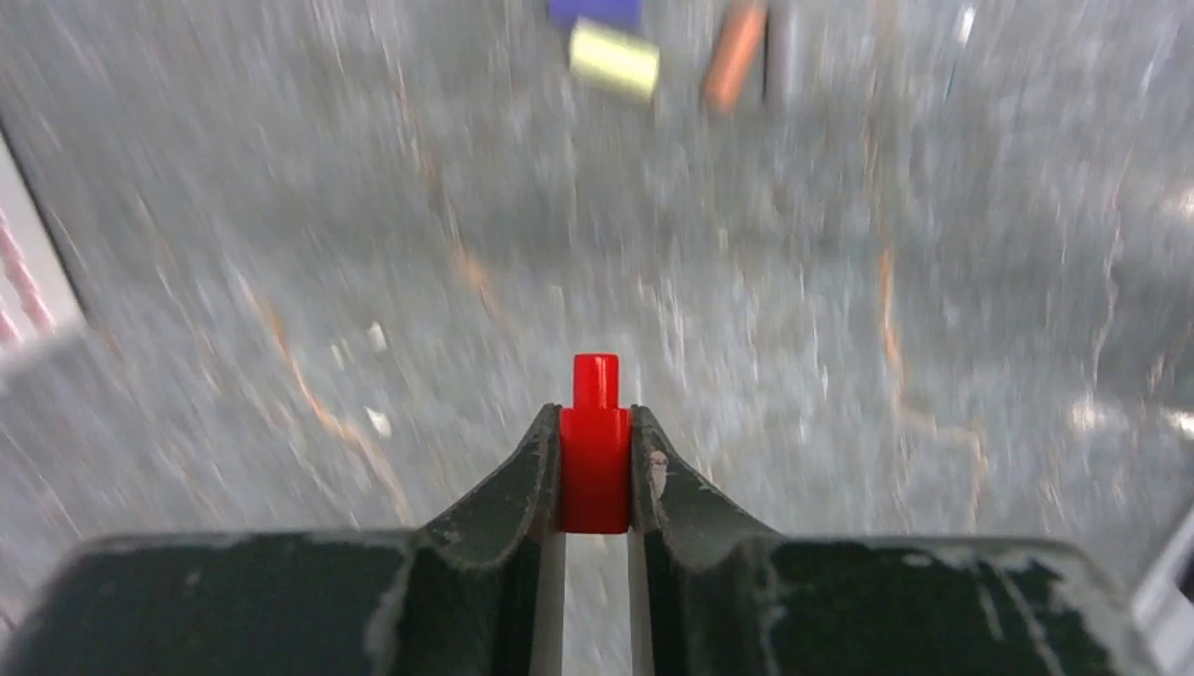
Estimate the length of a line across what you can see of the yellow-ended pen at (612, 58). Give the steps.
True span ~ 3.1 cm
Opposite edges: (571, 44), (657, 74)
Span in pixels = sqrt((657 - 571)**2 + (74 - 44)**2) = 91 px
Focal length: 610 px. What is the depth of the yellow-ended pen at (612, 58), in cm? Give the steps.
Depth = focal length * true span / span in pixels = 610 * 3.1 / 91 = 20.8 cm
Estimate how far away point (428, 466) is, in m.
0.30
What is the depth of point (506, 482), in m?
0.10
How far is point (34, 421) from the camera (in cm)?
31.2
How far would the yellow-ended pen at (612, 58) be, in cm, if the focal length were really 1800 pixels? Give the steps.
Depth = focal length * true span / span in pixels = 1800 * 3.1 / 91 = 61.3 cm
